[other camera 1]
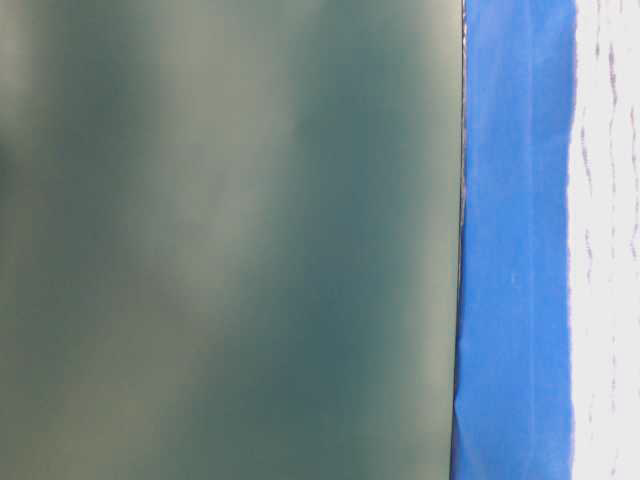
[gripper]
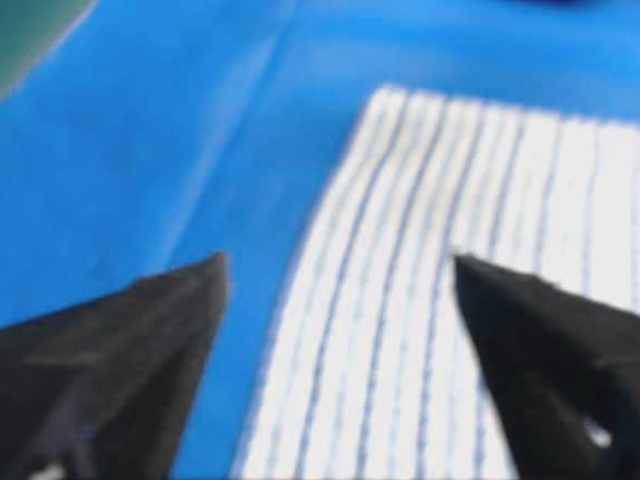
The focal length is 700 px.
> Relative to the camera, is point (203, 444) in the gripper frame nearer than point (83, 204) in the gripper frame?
Yes.
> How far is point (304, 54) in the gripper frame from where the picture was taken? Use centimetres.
55.0 cm.
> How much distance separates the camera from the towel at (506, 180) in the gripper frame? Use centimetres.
46.0 cm.
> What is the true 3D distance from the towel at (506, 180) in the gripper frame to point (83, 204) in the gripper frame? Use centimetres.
27.1 cm.
